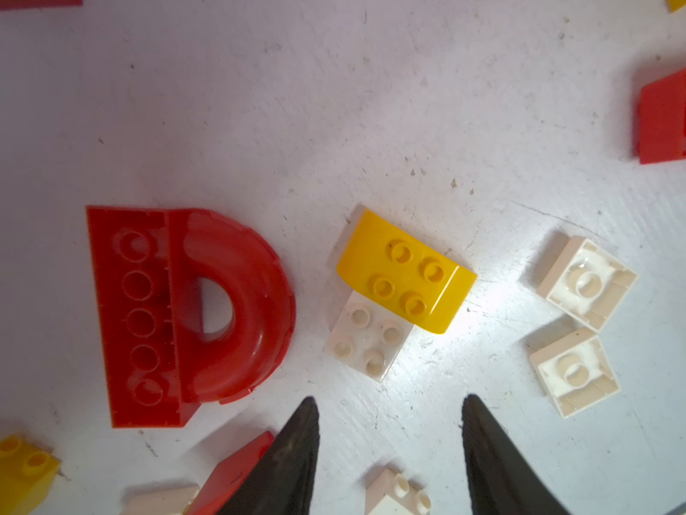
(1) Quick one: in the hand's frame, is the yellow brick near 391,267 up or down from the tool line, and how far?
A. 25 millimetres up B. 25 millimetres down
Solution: A
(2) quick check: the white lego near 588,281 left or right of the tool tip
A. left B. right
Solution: B
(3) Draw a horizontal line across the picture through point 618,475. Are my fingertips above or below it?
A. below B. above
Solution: B
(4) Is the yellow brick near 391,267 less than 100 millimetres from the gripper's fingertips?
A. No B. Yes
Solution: B
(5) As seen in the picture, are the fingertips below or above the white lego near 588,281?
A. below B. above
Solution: A
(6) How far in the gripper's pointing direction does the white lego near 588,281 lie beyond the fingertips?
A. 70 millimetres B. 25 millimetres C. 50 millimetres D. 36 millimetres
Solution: C
